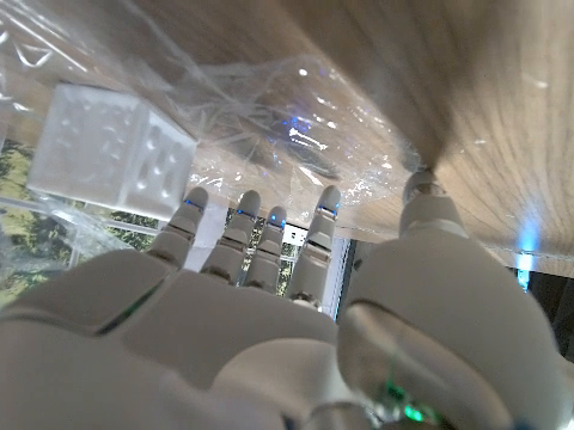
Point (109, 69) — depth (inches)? Approximately 4.6 inches.
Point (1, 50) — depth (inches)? Approximately 5.0 inches.
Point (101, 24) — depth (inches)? Approximately 3.5 inches.
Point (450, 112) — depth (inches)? Approximately 3.4 inches.
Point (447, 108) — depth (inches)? Approximately 3.3 inches.
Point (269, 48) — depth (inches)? Approximately 3.1 inches.
